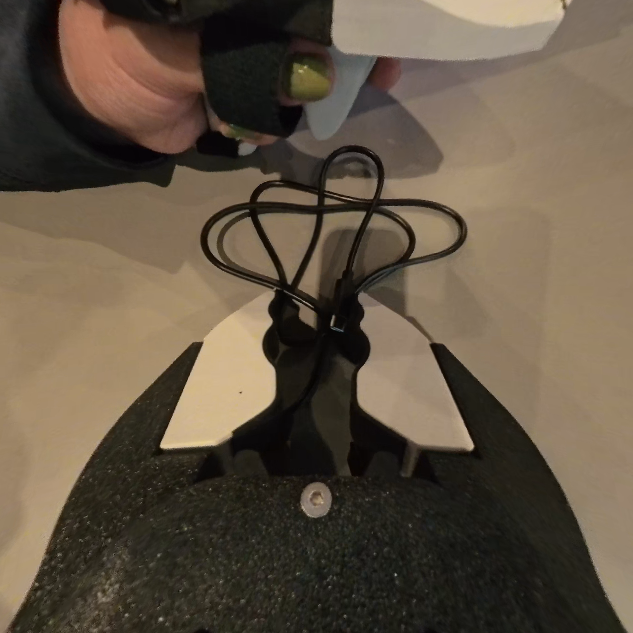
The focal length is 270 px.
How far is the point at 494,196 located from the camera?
0.161m

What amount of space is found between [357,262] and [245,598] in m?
0.139

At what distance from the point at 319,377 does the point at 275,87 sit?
0.381ft

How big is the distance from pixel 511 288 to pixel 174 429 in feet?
0.568

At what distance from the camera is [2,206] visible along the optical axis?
15.5 centimetres

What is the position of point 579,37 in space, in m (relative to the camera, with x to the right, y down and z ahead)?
(0.184, -0.196, 0.186)

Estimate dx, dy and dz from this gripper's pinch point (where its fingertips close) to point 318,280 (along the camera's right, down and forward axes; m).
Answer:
(0.001, -0.010, 0.007)

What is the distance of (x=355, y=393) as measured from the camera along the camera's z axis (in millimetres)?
74

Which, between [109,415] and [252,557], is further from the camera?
[109,415]

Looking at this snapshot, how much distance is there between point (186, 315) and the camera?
5.69 inches

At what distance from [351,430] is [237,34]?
109 millimetres

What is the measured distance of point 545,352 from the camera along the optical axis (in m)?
0.143

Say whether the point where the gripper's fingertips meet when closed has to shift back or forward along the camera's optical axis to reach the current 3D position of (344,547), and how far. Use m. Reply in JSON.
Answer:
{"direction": "back", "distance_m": 0.100}

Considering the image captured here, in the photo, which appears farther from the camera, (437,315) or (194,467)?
(437,315)

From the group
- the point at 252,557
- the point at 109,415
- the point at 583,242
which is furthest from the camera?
the point at 583,242

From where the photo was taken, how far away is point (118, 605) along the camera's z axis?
1.46 inches

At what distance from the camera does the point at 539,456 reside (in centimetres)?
5.9

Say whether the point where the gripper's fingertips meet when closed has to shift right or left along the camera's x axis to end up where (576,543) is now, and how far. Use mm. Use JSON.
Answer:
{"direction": "right", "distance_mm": 45}

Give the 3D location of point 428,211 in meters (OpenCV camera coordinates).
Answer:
(0.067, -0.063, 0.159)

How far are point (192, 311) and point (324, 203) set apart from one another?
99mm

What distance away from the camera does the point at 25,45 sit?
0.091 metres

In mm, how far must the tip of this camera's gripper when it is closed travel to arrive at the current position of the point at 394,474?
99

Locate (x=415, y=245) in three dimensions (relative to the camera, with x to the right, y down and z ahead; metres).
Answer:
(0.057, -0.041, 0.154)

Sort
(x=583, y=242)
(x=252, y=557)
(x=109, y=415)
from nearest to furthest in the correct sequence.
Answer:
1. (x=252, y=557)
2. (x=109, y=415)
3. (x=583, y=242)

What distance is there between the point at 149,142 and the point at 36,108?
0.121 ft

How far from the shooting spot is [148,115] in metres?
0.103

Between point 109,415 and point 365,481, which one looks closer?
point 365,481
